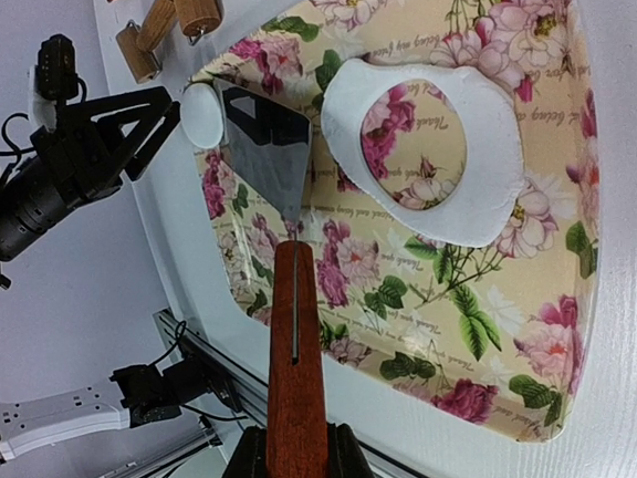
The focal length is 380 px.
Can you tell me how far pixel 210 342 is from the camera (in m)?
0.532

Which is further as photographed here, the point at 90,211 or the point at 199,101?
the point at 90,211

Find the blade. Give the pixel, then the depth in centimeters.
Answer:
(268,147), 22.7 centimeters

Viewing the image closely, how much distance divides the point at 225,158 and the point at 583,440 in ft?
0.984

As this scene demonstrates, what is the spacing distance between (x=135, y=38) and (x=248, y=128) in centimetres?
21.8

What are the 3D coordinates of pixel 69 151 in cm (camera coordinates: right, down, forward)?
(-17.0, -6.1, 21.8)

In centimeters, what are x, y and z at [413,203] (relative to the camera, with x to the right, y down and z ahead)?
(4.3, -1.7, 17.1)

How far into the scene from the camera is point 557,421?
5.31 inches

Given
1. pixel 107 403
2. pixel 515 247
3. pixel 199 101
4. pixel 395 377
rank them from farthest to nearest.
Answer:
pixel 107 403 > pixel 199 101 > pixel 395 377 > pixel 515 247

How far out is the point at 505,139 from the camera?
0.123 m

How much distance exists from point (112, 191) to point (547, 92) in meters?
0.292

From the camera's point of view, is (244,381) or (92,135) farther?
(244,381)

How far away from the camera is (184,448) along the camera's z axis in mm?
709

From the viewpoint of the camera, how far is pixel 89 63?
1.860 feet

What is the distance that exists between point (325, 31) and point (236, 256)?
0.711 feet

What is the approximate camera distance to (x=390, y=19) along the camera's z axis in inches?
5.71

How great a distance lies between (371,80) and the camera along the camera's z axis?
6.38 inches

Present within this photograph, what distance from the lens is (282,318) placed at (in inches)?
4.29
